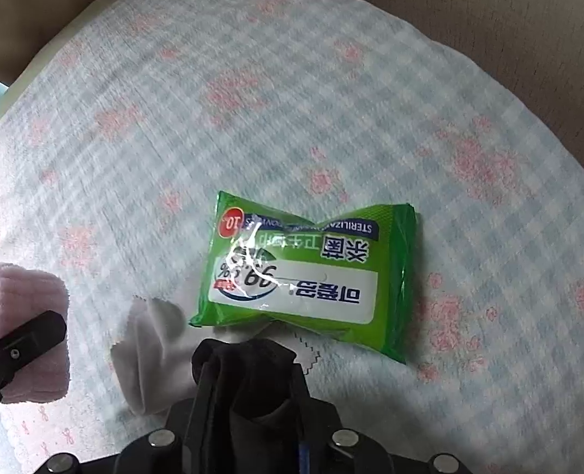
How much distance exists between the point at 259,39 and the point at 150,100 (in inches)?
4.08

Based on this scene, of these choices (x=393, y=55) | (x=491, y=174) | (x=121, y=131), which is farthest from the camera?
(x=121, y=131)

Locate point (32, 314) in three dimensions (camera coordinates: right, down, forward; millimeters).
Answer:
(-135, 36, 133)

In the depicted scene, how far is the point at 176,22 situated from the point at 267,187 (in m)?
0.229

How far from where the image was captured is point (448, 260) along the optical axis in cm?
16.2

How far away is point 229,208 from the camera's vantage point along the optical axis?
0.581ft

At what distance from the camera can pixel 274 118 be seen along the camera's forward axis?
0.694ft

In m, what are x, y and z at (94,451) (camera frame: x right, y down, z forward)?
(-0.151, 0.163, 0.185)

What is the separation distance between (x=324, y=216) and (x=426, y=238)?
0.188ft

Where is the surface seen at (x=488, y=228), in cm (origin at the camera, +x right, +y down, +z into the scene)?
(10.7, -0.9, 15.9)

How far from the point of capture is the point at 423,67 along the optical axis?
187mm

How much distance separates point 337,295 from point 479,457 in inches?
4.72

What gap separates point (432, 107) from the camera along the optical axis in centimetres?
18.2

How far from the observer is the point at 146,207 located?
0.222m

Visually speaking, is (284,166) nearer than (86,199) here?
Yes

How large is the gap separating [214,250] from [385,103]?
13.7cm

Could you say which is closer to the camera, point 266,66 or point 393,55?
point 393,55

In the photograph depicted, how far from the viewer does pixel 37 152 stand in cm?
28.9

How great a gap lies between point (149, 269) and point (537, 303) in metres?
0.237

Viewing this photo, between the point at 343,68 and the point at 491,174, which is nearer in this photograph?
the point at 491,174

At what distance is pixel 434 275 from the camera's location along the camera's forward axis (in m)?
0.162

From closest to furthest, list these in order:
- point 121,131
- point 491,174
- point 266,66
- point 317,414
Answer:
1. point 317,414
2. point 491,174
3. point 266,66
4. point 121,131

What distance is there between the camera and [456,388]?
0.468ft
